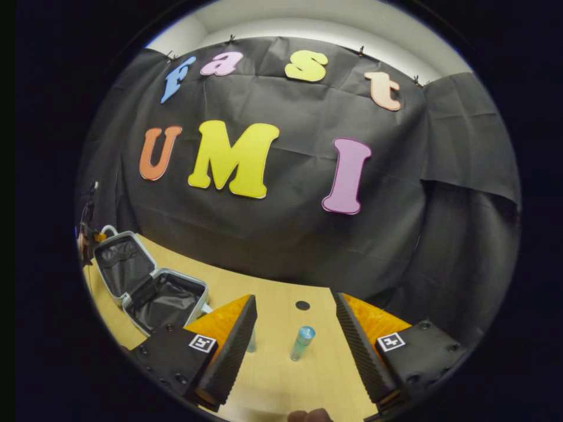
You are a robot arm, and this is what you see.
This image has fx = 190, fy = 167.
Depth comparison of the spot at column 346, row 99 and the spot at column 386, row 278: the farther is the spot at column 386, row 278.
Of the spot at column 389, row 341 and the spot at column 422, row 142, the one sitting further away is the spot at column 422, row 142.
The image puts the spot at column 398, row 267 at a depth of eighty-one centimetres.
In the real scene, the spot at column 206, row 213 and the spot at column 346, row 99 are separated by eighty-three centimetres, point to point.
